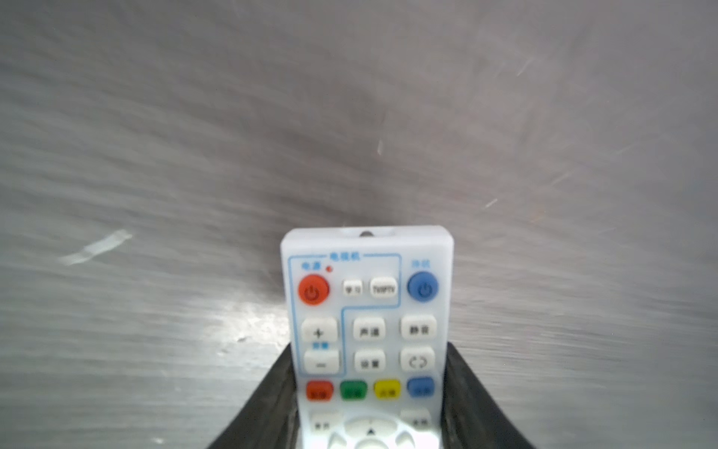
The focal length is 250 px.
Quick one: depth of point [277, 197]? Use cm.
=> 10.6
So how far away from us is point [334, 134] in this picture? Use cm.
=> 10.7
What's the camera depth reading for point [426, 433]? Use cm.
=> 8.1
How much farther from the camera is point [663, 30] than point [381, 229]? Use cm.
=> 6.8
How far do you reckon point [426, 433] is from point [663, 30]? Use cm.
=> 23.1
